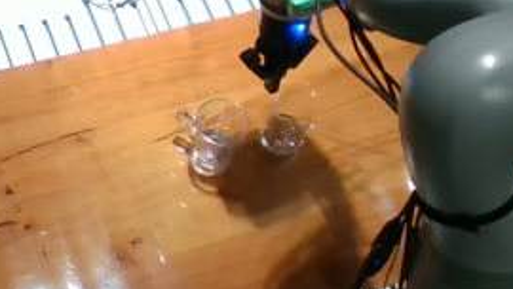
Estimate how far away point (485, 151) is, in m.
0.77
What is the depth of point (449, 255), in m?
0.88
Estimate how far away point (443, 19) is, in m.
0.88
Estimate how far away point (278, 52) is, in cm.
125.9
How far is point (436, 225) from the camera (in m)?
0.88
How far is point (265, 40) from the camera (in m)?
1.25
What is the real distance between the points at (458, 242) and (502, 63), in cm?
19.9
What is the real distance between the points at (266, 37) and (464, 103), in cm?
51.5
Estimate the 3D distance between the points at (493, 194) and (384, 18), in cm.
22.0
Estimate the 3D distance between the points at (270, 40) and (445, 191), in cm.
48.8
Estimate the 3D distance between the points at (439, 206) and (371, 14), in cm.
21.7
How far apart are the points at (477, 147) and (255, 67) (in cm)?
53.7
